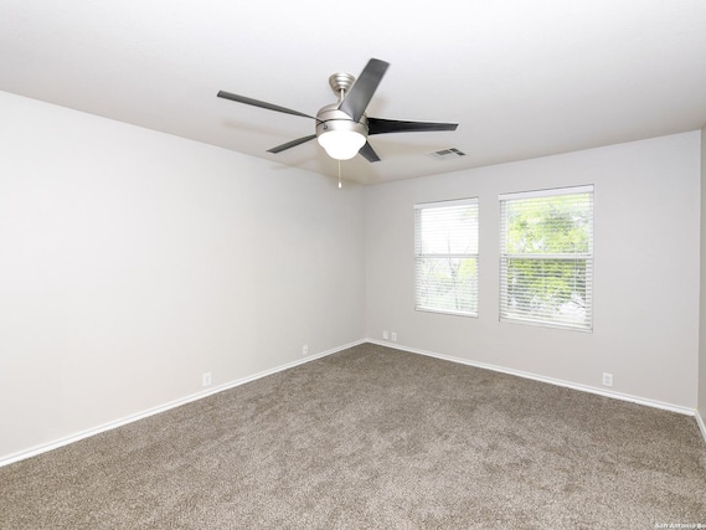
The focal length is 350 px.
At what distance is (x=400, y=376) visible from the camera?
4073mm

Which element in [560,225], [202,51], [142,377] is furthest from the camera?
[560,225]

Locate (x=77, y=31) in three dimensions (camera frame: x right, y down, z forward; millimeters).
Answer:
(-1350, -1146, 1790)

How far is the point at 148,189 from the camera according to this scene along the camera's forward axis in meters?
3.17

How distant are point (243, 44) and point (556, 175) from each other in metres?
3.31

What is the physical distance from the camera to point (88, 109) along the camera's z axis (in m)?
2.74

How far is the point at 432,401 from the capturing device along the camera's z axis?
3406mm

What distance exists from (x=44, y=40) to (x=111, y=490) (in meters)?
2.54

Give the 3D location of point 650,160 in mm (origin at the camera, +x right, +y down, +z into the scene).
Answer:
(2743, -958, 3164)

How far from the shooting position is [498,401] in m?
3.36

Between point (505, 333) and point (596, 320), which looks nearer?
point (596, 320)

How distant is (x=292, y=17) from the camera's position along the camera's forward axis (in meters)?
1.63

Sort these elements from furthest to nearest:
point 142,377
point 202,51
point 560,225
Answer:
point 560,225, point 142,377, point 202,51

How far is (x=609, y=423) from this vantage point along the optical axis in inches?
113

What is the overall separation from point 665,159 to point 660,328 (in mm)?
1529

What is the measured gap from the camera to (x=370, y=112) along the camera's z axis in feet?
8.64

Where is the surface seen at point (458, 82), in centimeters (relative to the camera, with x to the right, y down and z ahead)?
(66, -113, 218)

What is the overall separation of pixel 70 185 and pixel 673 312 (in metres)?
5.12

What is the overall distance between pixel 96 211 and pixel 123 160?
481mm

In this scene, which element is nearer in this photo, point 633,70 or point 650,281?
point 633,70

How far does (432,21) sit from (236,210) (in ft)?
9.10

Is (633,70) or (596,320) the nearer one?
(633,70)

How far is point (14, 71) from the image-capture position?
7.18ft
